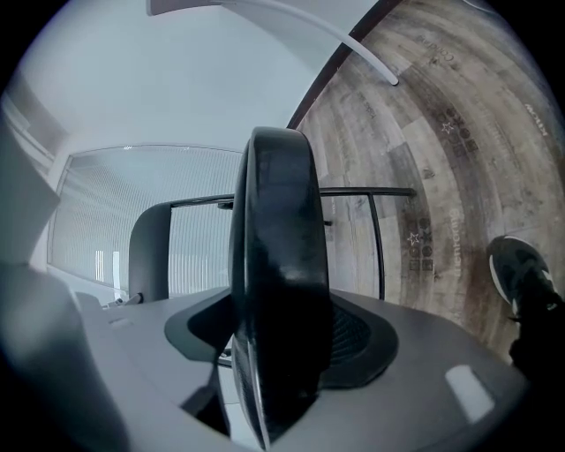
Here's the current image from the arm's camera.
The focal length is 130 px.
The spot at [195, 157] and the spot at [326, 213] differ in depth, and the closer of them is the spot at [326, 213].
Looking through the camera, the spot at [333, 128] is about 617 mm away.
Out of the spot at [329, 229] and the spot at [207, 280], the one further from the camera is the spot at [207, 280].
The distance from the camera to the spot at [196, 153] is 829 mm.
